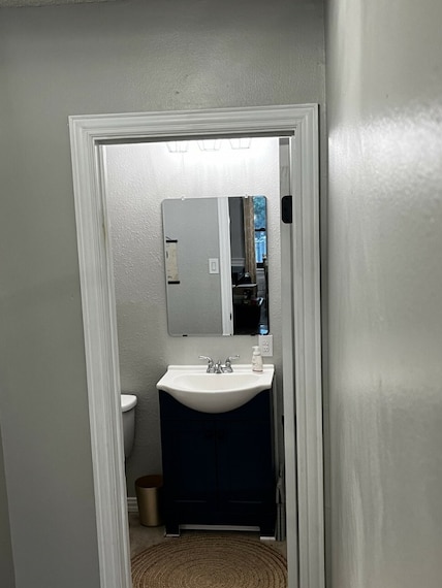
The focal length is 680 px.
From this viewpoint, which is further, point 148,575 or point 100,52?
point 148,575

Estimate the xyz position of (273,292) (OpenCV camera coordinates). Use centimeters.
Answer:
(29, -1, 375)

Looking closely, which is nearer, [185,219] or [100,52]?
[100,52]

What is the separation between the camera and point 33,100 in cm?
216

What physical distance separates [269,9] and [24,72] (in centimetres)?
79

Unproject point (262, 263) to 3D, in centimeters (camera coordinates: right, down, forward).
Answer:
(23, -17, 375)

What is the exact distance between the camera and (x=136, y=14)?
82.6 inches

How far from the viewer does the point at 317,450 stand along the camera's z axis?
2.16 metres

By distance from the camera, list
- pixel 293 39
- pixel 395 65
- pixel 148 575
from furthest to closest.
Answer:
pixel 148 575, pixel 293 39, pixel 395 65

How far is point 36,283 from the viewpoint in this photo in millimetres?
2230

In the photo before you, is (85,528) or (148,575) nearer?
(85,528)

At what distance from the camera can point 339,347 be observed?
1.28m

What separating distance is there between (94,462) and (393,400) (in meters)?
1.96

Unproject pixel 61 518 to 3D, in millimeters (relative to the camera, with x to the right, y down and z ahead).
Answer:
(-547, 771, 2312)

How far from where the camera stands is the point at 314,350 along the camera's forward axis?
212 cm

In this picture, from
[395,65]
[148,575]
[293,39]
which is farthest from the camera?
[148,575]

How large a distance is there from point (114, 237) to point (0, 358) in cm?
170

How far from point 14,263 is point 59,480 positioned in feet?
2.46

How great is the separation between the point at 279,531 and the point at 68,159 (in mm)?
2437

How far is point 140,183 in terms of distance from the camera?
3.83m

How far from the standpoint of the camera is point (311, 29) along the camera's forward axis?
6.67 ft

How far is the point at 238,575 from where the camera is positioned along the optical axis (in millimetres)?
3366

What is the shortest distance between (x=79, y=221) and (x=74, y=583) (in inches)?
49.2
